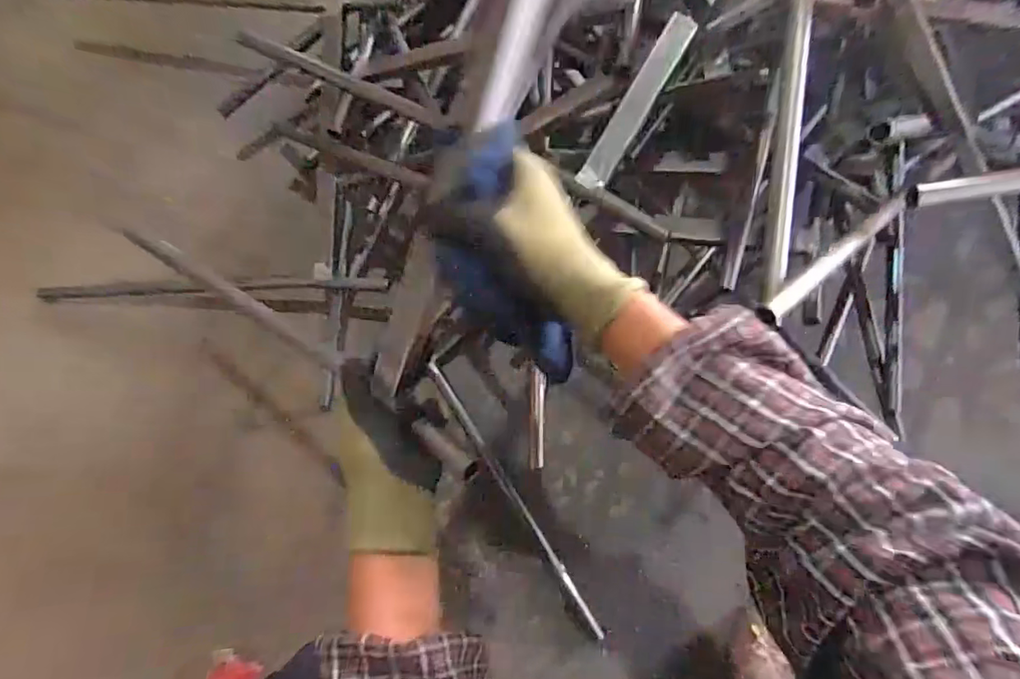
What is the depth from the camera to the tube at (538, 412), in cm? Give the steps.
Edges: (538, 370), (534, 471)
Actual size parallel to the image plane ≈ 12.7 cm
Size in pixels = √((538 - 534)² + (471 - 370)²) = 101 px
Focal length ≈ 550 px
Depth = focal length × actual size / size in pixels = 550 × 12.7 / 101 = 69.2 cm
